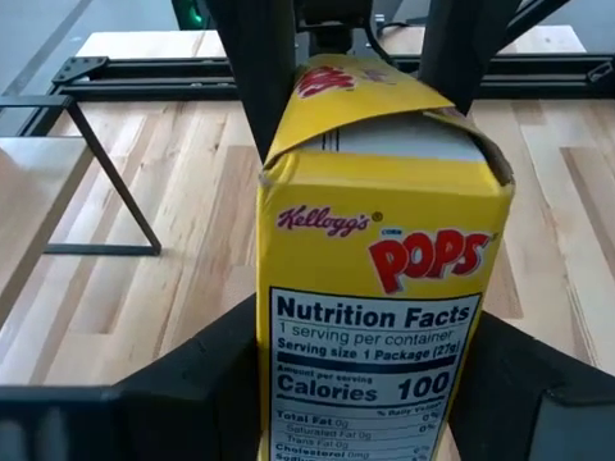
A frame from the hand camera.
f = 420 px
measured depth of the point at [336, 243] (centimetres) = 6.6
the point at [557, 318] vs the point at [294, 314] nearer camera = point at [294, 314]
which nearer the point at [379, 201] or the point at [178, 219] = point at [379, 201]
